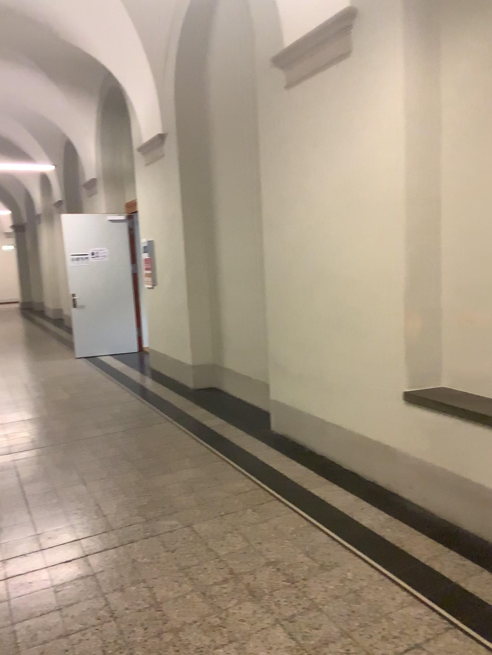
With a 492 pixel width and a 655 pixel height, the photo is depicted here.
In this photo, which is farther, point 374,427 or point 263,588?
point 374,427

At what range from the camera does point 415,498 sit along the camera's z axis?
3295 millimetres

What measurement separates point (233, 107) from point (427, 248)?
2.49m

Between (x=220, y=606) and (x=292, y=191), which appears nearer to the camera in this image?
(x=220, y=606)

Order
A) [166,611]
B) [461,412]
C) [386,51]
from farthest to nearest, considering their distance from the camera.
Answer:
[386,51], [461,412], [166,611]

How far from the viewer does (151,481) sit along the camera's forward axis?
3.81 m

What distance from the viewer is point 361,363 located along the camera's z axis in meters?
3.68

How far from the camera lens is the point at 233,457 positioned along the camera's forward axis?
418 cm

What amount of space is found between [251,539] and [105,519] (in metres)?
0.93

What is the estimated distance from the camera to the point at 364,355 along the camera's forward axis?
365 cm

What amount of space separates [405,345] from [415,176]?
1004 mm

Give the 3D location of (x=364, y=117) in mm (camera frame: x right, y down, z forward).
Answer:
(745, -1270, 3398)

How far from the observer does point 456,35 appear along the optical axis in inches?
120

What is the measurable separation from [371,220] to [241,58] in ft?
7.18

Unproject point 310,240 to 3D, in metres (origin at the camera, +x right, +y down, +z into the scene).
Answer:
(0.49, -0.60, 4.06)

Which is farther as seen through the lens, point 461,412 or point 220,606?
point 461,412

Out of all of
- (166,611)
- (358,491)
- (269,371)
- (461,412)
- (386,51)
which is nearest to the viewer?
(166,611)

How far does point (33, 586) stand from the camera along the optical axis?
2.64 meters

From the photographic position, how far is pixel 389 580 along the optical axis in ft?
8.38

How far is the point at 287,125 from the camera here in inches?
163

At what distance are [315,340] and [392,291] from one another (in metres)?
0.95

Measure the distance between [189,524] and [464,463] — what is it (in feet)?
5.20

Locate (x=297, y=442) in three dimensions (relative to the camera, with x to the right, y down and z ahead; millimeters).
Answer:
(428, 1002, 4438)
